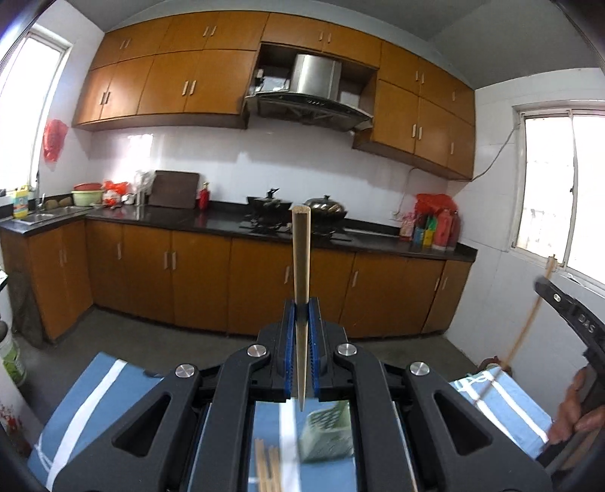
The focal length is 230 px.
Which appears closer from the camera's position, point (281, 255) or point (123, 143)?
point (281, 255)

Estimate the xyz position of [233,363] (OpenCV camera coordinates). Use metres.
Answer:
(-0.023, 0.039, 0.068)

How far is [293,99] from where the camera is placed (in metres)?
1.264

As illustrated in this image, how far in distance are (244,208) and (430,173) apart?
1793 mm

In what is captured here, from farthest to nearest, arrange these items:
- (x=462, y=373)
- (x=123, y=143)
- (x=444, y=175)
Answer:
1. (x=444, y=175)
2. (x=123, y=143)
3. (x=462, y=373)

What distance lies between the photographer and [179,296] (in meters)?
1.336

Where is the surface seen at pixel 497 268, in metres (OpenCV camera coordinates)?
(1.552, 0.180, 1.367)

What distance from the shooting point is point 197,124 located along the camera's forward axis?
1.532 m

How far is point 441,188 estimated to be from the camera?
80.36 inches

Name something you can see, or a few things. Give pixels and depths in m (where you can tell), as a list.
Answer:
- loose chopsticks [267,467]
- pale-green perforated plastic basket [327,435]: 0.237 m

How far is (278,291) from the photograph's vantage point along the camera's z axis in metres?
1.429

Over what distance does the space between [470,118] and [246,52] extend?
201.9 centimetres

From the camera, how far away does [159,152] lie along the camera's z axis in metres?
1.588

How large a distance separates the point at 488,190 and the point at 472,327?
118.7cm

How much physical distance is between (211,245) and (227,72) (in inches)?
45.89

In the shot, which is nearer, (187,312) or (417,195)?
(187,312)

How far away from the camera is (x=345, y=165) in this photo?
1860 mm

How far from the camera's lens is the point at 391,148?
155.1 cm
